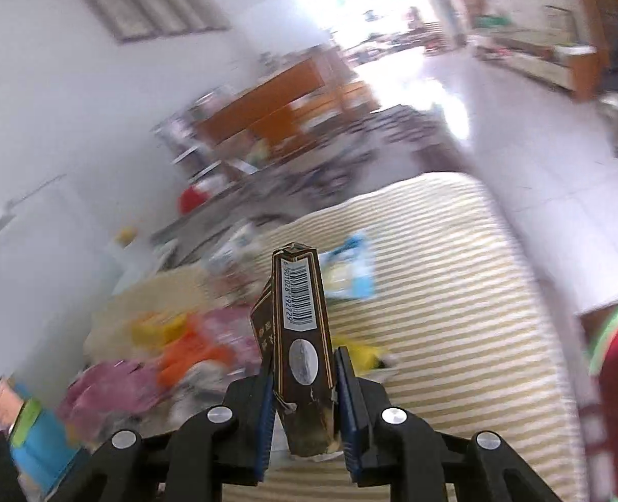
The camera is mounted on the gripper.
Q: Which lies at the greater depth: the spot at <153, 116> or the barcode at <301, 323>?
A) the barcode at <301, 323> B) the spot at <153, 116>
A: B
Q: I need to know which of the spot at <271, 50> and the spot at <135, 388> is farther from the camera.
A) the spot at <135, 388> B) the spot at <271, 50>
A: B
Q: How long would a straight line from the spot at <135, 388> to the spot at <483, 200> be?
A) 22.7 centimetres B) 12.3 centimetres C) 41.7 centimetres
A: C
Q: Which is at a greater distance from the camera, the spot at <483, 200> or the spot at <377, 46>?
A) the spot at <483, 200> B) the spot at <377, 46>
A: B
